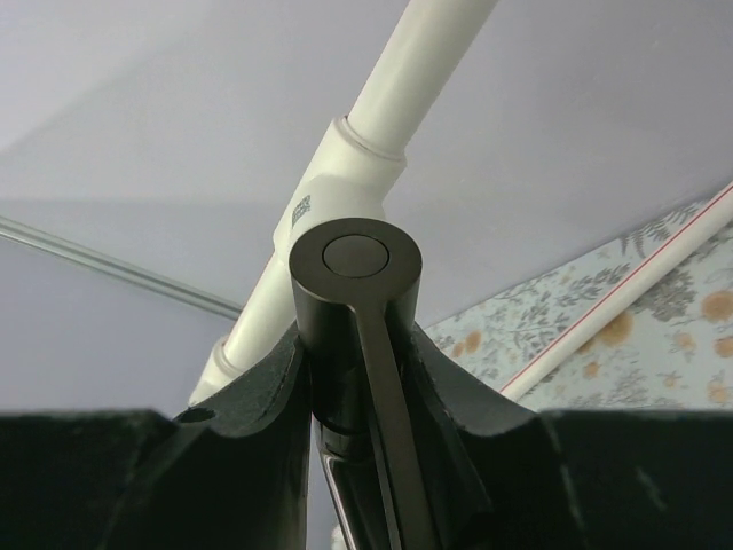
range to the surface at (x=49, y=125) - 58.2 cm
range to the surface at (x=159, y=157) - 59.4 cm
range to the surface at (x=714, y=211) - 42.5 cm
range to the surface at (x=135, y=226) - 76.1 cm
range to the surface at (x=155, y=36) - 43.7 cm
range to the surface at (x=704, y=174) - 44.3 cm
